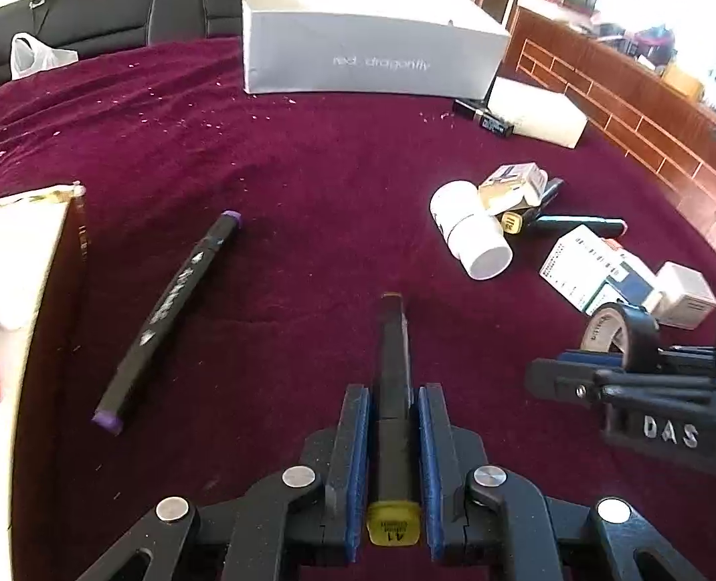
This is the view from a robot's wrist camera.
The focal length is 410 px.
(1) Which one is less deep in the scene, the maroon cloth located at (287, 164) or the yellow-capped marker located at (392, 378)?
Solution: the yellow-capped marker
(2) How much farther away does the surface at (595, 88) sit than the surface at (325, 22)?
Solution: around 54.5 centimetres
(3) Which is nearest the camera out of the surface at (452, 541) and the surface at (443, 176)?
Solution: the surface at (452, 541)
